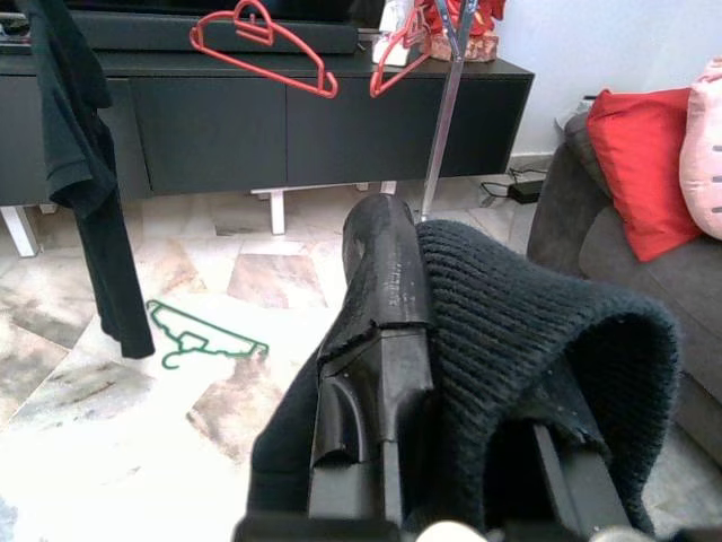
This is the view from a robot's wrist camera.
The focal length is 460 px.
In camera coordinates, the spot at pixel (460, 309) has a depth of 7 centimetres.
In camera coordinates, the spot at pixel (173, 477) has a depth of 88 centimetres.
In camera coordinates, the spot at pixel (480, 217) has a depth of 178 centimetres.
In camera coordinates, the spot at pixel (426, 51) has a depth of 150 centimetres.
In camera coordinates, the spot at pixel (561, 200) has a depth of 121 centimetres.
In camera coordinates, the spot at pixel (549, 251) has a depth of 127 centimetres.
